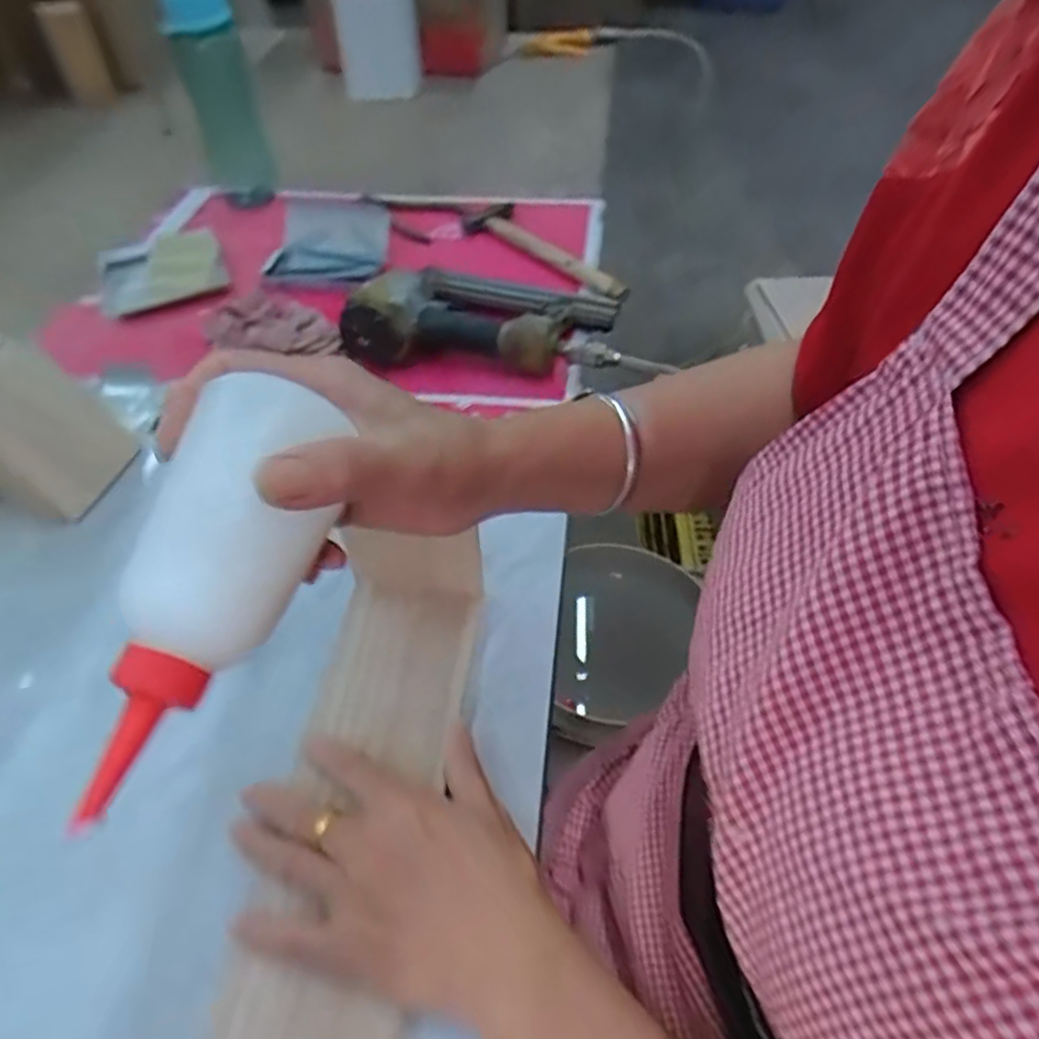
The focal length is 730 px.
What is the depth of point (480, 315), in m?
0.68
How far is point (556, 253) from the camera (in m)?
0.81
